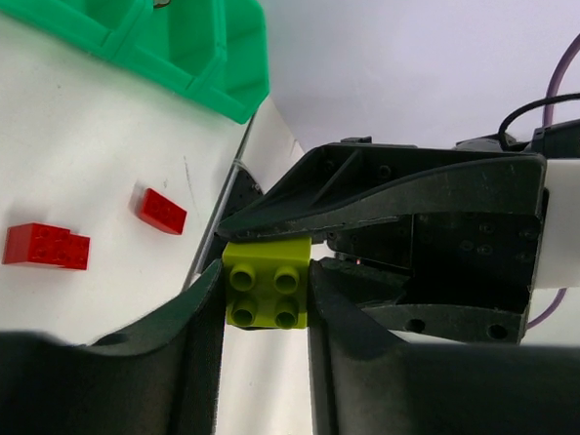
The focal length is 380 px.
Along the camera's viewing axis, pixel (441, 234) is 17.2 centimeters out.
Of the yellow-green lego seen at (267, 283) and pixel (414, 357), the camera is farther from the yellow-green lego seen at (267, 283).
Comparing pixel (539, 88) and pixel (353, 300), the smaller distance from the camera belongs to pixel (353, 300).
